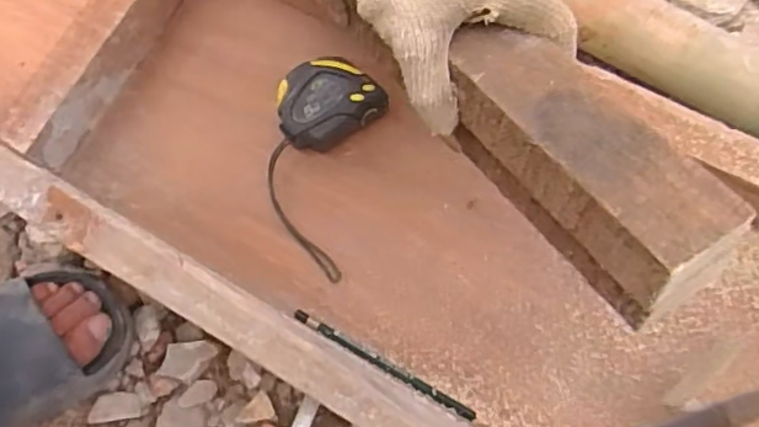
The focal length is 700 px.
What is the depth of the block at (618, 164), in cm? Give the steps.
Opposite edges: (458, 34), (707, 284)
True size ≈ 18.9 cm
Size in pixels = sqrt((707 - 458)^2 + (284 - 34)^2) = 353 px
Depth = focal length * true size / size in pixels = 700 * 18.9 / 353 = 37.5 cm
